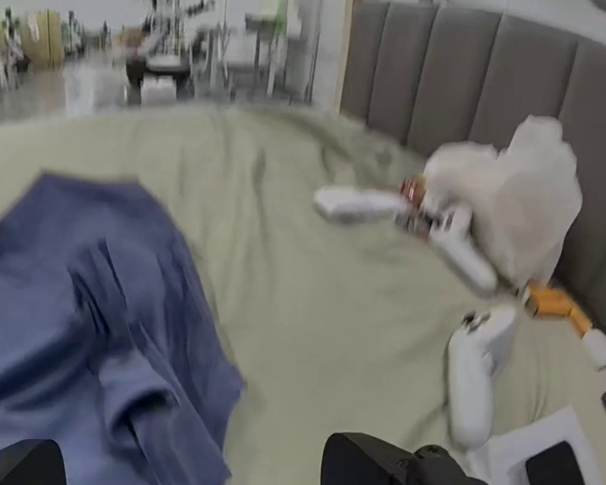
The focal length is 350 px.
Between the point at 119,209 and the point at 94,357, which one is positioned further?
the point at 119,209

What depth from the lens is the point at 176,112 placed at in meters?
0.745

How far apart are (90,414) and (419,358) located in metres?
0.247

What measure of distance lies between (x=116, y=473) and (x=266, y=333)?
0.478 ft

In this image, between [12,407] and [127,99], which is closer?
[12,407]

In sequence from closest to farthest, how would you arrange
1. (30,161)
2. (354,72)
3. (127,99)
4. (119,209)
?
(119,209)
(30,161)
(354,72)
(127,99)

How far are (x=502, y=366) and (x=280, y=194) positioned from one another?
12.59 inches

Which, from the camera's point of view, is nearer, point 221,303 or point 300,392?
point 300,392

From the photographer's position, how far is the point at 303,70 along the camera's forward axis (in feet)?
11.186

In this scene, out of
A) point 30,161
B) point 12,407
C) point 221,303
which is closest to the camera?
point 12,407

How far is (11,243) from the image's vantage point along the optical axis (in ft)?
0.805

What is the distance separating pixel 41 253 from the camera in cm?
25.6

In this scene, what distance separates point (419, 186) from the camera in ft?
1.794

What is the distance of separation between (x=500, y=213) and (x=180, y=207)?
14.48 inches

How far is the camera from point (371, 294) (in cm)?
32.5

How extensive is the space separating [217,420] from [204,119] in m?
0.670

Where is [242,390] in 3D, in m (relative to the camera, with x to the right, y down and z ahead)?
(-0.036, 0.095, 0.209)

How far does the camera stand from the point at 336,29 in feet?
8.728

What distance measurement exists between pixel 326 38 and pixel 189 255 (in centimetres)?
314.6

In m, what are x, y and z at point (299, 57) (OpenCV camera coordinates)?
(0.071, -1.941, 3.429)

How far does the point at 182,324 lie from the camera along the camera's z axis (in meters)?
0.231

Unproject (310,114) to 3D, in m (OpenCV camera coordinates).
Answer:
(0.029, -0.303, 0.814)

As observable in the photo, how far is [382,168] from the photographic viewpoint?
1.965 ft
